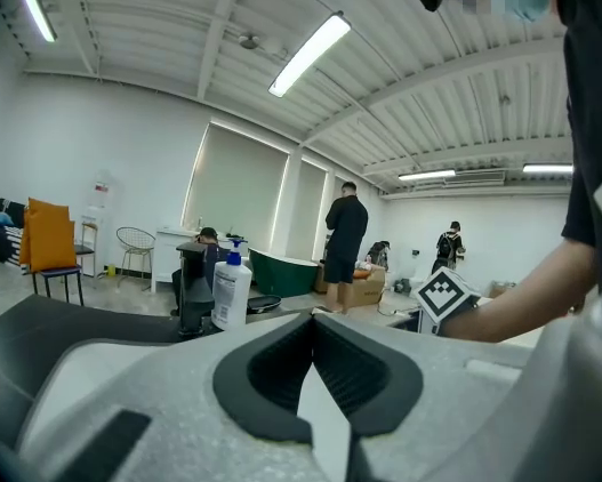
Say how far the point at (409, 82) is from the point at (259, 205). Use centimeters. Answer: Approx. 286.1 cm
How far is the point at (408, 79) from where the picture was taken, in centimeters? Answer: Approx. 125.9 cm
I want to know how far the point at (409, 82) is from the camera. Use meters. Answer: Approx. 1.256 m
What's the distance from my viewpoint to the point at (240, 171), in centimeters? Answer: Approx. 277.2 cm
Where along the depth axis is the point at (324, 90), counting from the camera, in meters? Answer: Approx. 1.857 m
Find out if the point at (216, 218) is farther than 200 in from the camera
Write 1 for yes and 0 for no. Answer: 0
